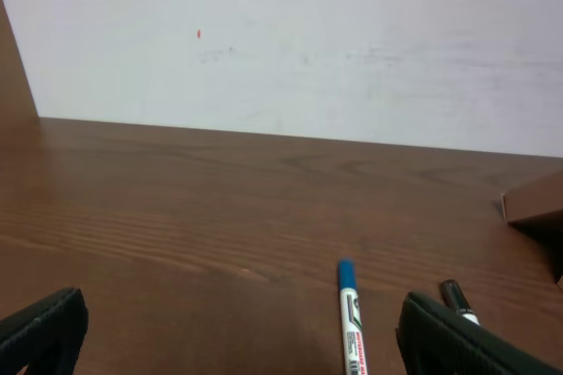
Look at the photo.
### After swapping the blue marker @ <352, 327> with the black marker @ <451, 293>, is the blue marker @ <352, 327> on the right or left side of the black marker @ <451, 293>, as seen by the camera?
right

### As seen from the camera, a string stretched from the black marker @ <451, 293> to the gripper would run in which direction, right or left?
left

